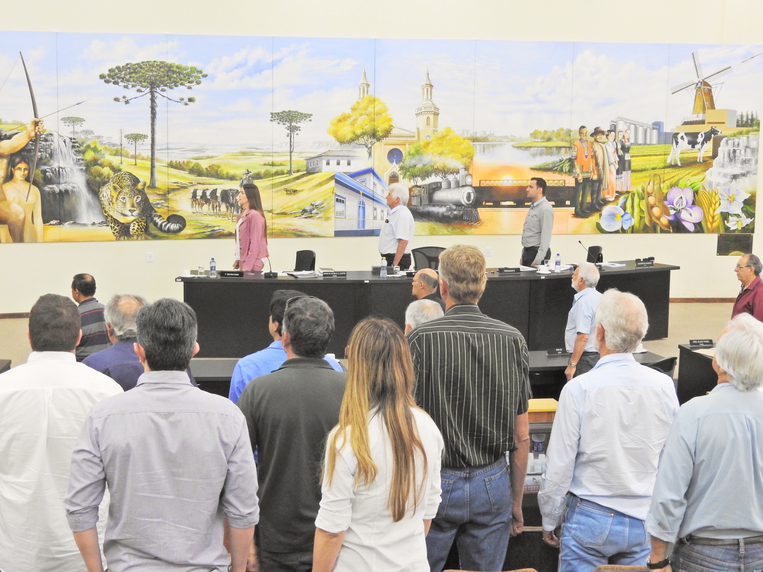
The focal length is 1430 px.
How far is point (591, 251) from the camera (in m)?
15.581
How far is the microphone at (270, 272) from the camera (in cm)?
1475.7
